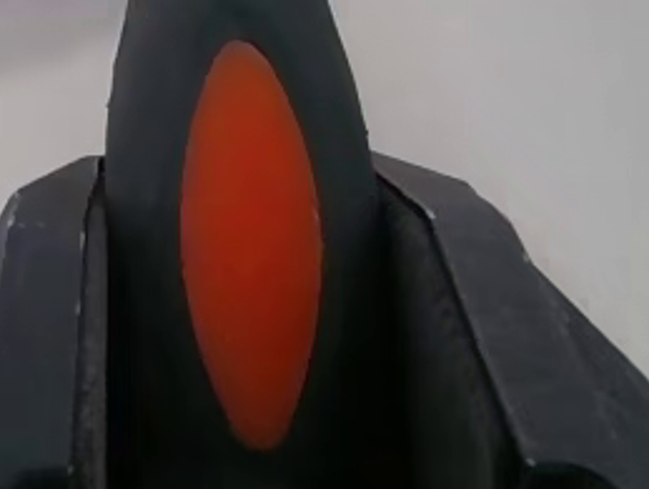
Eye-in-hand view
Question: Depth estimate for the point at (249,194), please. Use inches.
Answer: About 2.9 inches

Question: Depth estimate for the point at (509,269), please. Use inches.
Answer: About 2.8 inches

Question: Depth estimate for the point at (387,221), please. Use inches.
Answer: About 3.1 inches

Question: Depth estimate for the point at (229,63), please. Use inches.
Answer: About 3.0 inches

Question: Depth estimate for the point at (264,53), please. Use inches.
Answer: About 3.1 inches

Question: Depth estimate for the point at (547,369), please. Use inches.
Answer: About 2.6 inches

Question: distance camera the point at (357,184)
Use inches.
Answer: About 3.1 inches

